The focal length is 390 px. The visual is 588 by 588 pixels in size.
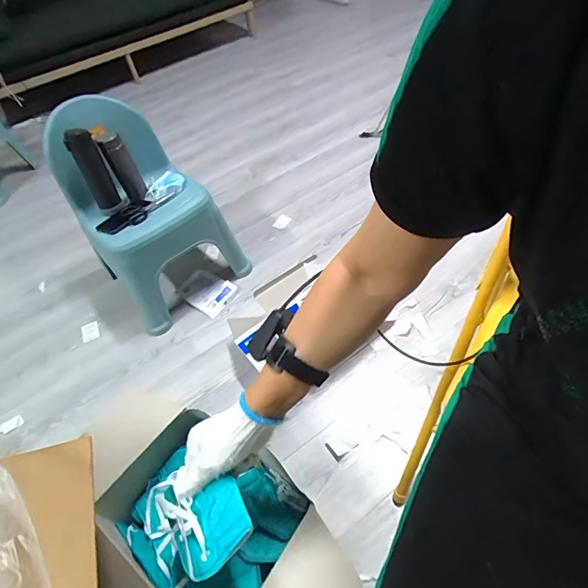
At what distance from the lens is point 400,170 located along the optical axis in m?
0.27

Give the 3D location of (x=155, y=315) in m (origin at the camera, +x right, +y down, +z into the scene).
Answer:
(-0.428, 0.066, 1.225)

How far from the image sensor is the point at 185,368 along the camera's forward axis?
1.17 metres

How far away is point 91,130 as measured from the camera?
1.07 metres

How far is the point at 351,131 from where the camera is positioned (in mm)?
1987

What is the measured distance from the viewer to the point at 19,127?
2246 millimetres

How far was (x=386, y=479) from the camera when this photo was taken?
88.8 cm

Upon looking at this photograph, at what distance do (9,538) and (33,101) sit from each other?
266.6cm

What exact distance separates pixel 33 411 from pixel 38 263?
2.399 ft

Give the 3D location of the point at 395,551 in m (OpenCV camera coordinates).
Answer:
(0.102, 0.259, 0.400)

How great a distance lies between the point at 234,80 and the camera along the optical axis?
2.59m

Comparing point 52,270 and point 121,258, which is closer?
point 121,258

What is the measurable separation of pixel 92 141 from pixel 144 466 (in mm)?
866

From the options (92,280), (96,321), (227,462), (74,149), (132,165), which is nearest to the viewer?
(227,462)

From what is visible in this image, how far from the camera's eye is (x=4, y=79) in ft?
6.75

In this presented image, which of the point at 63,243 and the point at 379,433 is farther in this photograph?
the point at 63,243

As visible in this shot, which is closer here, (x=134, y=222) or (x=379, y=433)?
(x=379, y=433)

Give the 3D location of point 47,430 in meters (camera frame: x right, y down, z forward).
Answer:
(-0.687, 0.379, 1.118)

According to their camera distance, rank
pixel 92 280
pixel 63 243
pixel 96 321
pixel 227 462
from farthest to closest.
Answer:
pixel 63 243 → pixel 92 280 → pixel 96 321 → pixel 227 462

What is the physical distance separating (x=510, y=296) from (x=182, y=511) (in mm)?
592

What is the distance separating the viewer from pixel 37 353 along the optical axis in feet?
4.06

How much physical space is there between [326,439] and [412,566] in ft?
1.90

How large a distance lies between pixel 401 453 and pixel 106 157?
1102 mm
